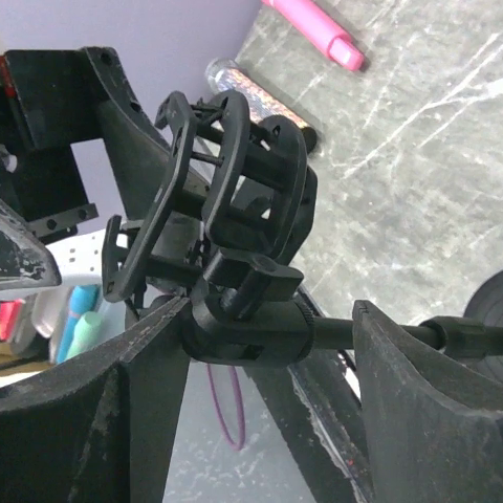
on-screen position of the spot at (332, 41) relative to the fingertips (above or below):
above
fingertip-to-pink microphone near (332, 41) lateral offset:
1.9 inches right
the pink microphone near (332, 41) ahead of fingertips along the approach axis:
15.1 inches
